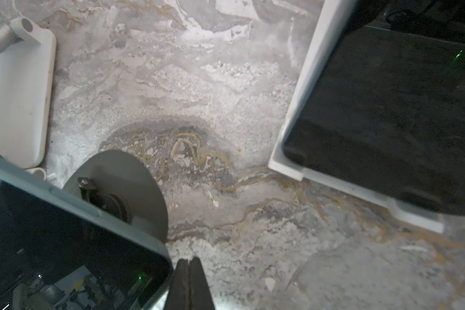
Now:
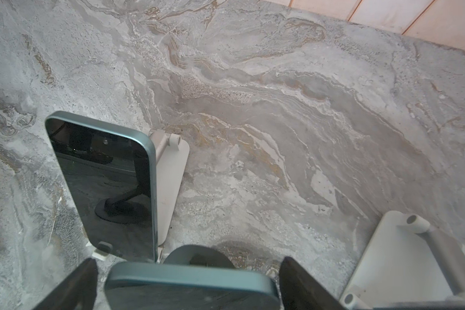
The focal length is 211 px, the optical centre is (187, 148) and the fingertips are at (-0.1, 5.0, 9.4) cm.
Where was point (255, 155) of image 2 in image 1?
[138, 7]
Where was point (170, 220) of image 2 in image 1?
[43, 131]
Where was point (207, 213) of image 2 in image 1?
[90, 105]
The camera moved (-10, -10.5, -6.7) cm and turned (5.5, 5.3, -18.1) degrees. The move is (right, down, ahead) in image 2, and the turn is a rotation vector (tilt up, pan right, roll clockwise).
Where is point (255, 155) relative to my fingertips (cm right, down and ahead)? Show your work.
Same point in image 1: (138, 7)
Lens distortion: small
With the camera's turn undone = (138, 7) rotated by (-5.5, -5.3, 18.1) degrees = (163, 22)
Shift in y = 22 - 155 = -133 px
Pixels from centre = 22 - 148 = -126 px
Depth = (focal length × move down - pixels from centre × move ahead) / shift = (211 × (-10.5) - (-126) × (-6.7)) / (-133) = (-2215.5 - 844.2) / (-133) = -3059.7 / (-133) = 23.0 cm
Right of the camera = (x - centre x) × depth / focal length = (255 - 187) × 23.0 / 211 = 7.4 cm
Down from the camera = (y - centre y) × depth / focal length = (155 - 148) × 23.0 / 211 = 0.8 cm
From the fingertips = (right, down, depth) - fingertips = (7.4, 0.8, 23.0) - (-0.1, 5.0, 9.4) = (7.5, -4.2, 13.6) cm
Between the fingers? no
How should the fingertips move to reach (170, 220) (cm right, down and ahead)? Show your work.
Same point in image 1: (43, 131)
Lens distortion: small
With the camera's turn undone = (43, 131) rotated by (-5.5, -5.3, 18.1) degrees = (25, 101)
Shift in x = 25 - 170 = -145 px
Pixels from centre = 25 - 187 = -162 px
Depth = (focal length × move right - pixels from centre × move ahead) / shift = (211 × (-10) - (-162) × (-6.7)) / (-145) = (-2110 - 1085.4) / (-145) = -3195.4 / (-145) = 22.0 cm
Right of the camera ≈ -1.8 cm
Down from the camera ≈ 7.0 cm
From the fingertips = (right, down, depth) - fingertips = (-1.8, 7.0, 22.0) - (-0.1, 5.0, 9.4) = (-1.7, 2.0, 12.6) cm
Between the fingers? no
